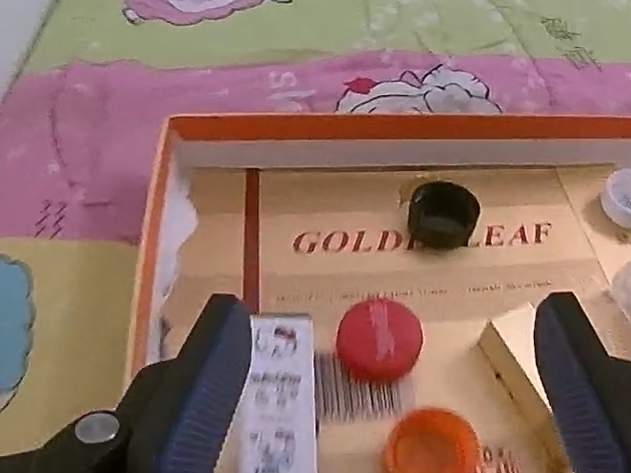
the red cap seen at (379, 334) depth value ... 8 inches
real distance the red cap seen at (379, 334) to the orange-rimmed box seen at (283, 212) ... 3 inches
the orange-rimmed box seen at (283, 212) depth from viewpoint ... 10 inches
